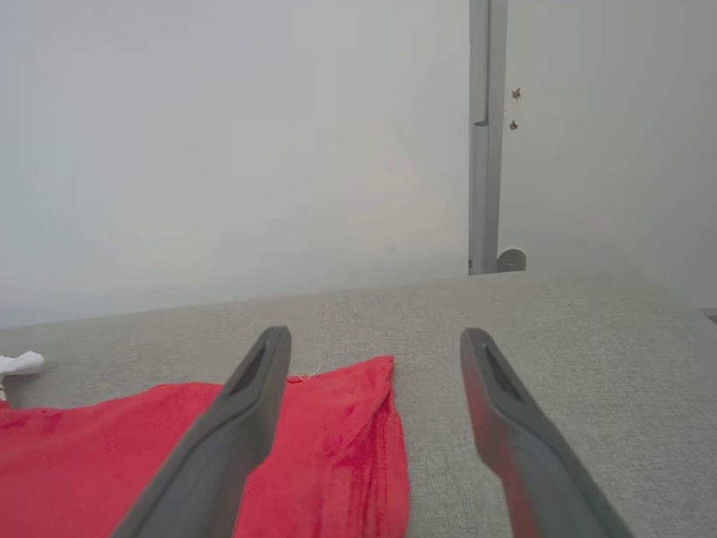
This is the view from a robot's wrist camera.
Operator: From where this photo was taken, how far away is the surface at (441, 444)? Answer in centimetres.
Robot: Looks like 23.6 cm.
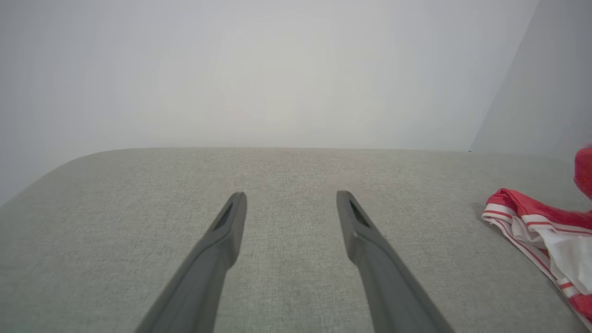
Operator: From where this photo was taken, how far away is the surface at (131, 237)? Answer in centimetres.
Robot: Looks like 22.7 cm.
